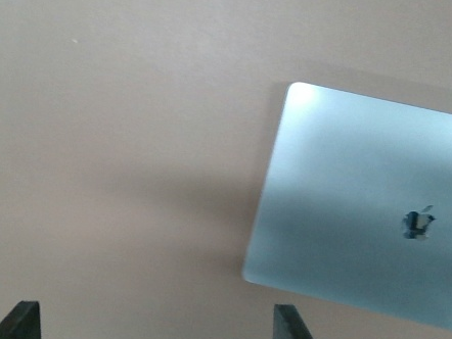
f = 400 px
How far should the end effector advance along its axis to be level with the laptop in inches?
8.9
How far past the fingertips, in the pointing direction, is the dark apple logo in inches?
8.8
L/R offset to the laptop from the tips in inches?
right 8.1
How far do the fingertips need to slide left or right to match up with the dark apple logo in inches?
right 9.5
